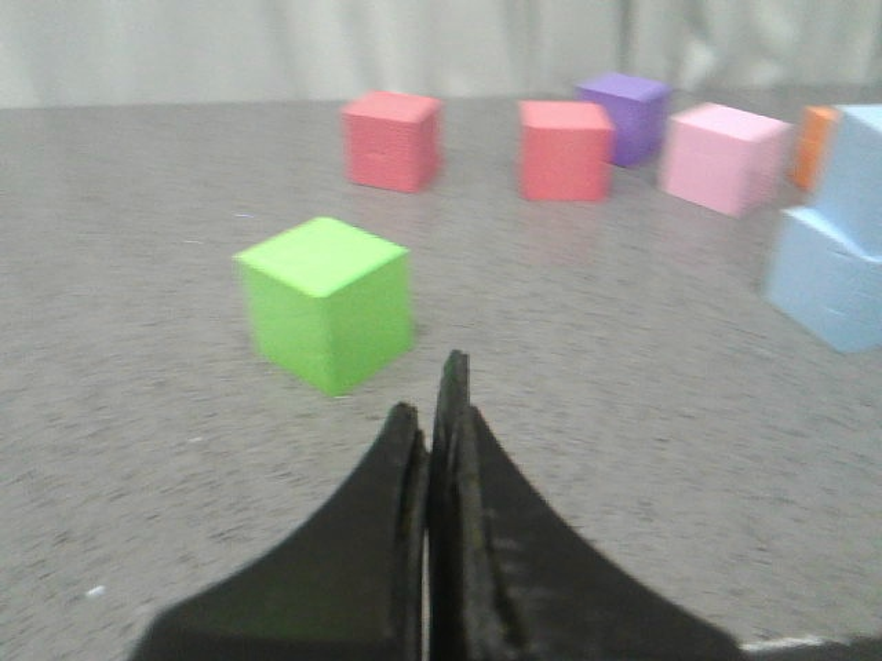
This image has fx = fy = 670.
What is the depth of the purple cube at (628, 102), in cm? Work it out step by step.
Actual span: about 7.7 cm
Edge pixels: (614, 74), (654, 150)
Span in the image = sqrt((654 - 614)^2 + (150 - 74)^2) = 86 px
Depth = focal length * actual span / span in the image = 670 * 7.7 / 86 = 60.0 cm
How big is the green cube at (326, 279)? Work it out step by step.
Actual span: about 9.3 cm
Edge pixels: (312, 220), (352, 387)
Span in the image = sqrt((352 - 312)^2 + (387 - 220)^2) = 172 px
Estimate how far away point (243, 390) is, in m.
0.343
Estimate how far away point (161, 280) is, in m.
0.431
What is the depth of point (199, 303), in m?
0.409
